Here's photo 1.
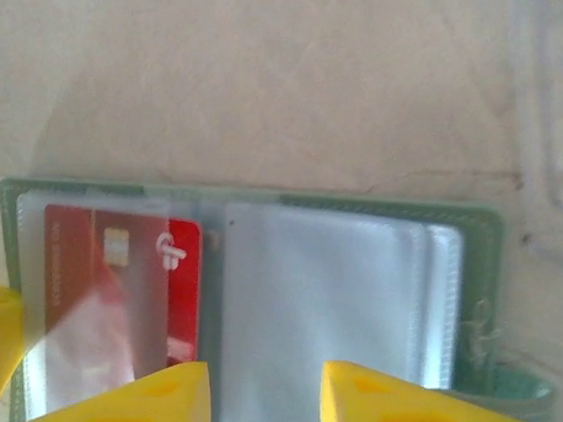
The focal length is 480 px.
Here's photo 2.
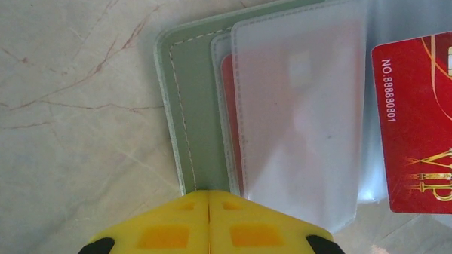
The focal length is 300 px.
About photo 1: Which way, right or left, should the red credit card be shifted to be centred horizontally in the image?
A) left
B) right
B
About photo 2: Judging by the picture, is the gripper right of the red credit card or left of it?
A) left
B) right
A
